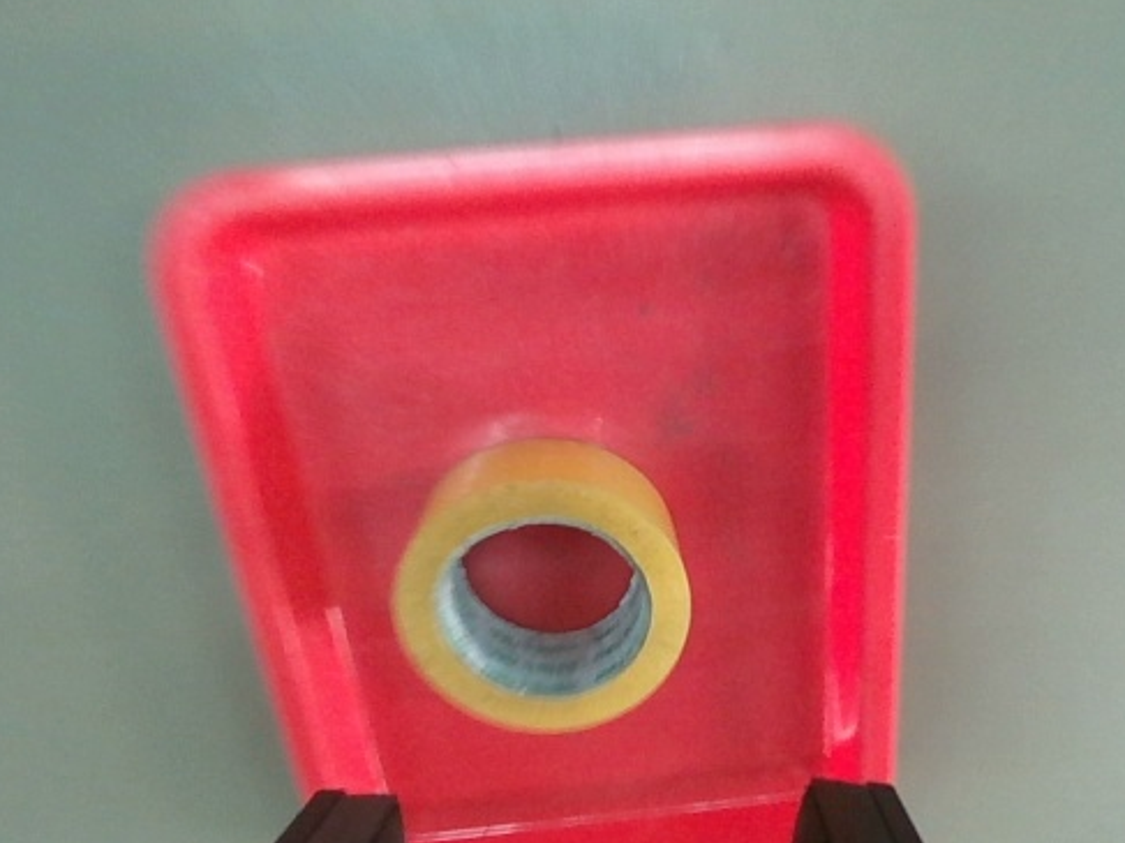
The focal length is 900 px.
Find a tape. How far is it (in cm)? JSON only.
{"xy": [585, 476], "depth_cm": 33.4}
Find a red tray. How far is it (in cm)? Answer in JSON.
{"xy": [608, 308], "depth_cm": 34.6}
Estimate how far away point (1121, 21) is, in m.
0.321
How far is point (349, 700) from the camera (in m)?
0.402
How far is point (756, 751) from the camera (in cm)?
43.8
